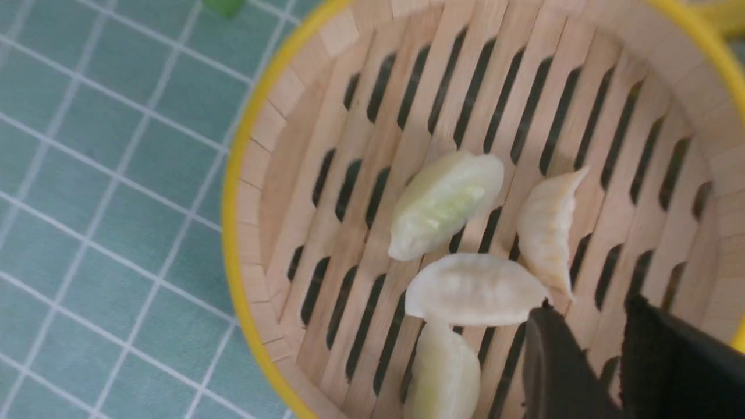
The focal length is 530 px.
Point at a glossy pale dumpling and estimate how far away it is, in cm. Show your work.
Location: (446, 370)
Edges: (412, 367), (479, 381)
Size in pixels = sqrt((479 - 412)**2 + (381 - 367)**2) = 68 px
Actual size ~ 2.9 cm
Distance = focal length * actual size / size in pixels = 530 * 2.9 / 68 = 22.6 cm
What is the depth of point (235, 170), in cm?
23.0
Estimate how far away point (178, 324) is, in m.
0.289
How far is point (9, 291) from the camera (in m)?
0.302
